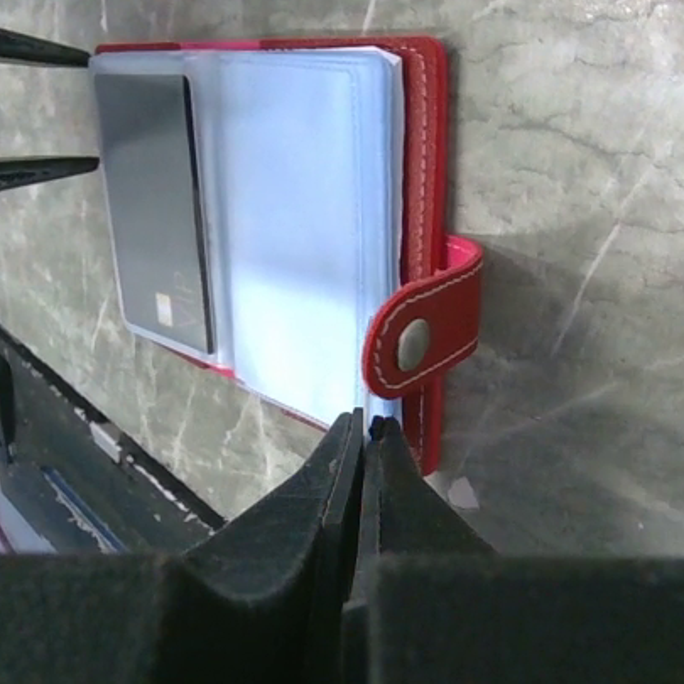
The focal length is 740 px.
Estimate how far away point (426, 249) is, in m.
0.16
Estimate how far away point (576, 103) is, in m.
0.14
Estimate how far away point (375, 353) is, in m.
0.13
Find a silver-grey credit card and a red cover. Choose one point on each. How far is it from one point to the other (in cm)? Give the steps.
Silver-grey credit card: pixel (147, 112), depth ≈ 22.4 cm
Red cover: pixel (439, 296), depth ≈ 14.5 cm
Offset across the image ≈ 10.4 cm
Depth offset = 22.4 - 14.5 = 7.9 cm
Straight-line distance = sqrt(offset across the image^2 + depth offset^2) = sqrt(10.4^2 + 7.9^2) = 13.1 cm
